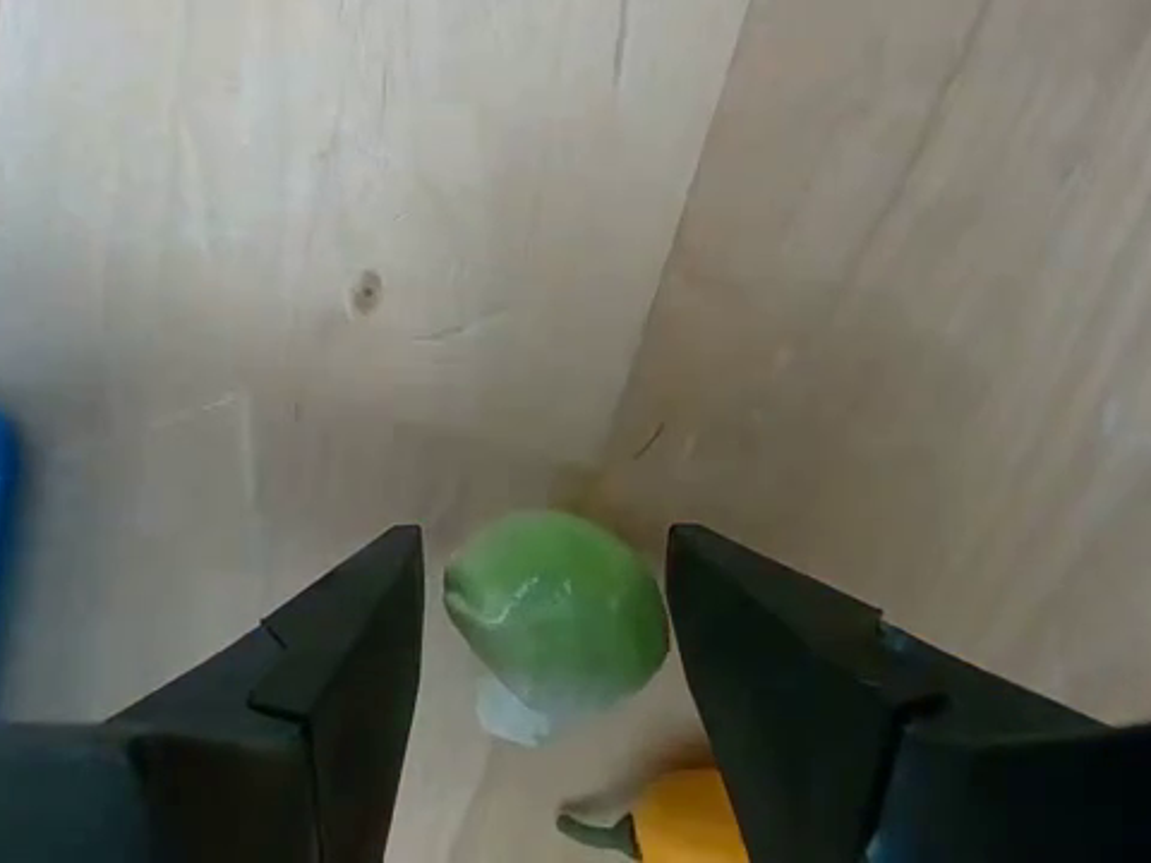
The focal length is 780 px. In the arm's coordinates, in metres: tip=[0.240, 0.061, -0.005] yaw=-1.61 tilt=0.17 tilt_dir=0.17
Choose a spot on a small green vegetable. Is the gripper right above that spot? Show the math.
Small green vegetable: pixel (557, 610)
Spot straight below the gripper: (548, 574)
Gap right in the image ≈ 0.000 m
Gap up in the image ≈ 0.002 m
Image right, in the arm's axes = (cos(yaw), sin(yaw)) = (cos(-1.61), sin(-1.61)) = (-0.039, -0.999)
Image up, in the arm's axes = (-sin(yaw), cos(yaw)) = (0.999, -0.039)
Move = gap right × image right + gap up × image up = 0.000 × (-0.039, -0.999) + 0.002 × (0.999, -0.039) = (0.002, 0.000) m
New position = tip + move = (0.240, 0.061) + (0.002, 0.000) = (0.242, 0.061) m
Length of the move = √(0.002² + 0.000²) = 0.002 m
Lined up (within 0.02 m)? 0.002 < 0.02, so yes
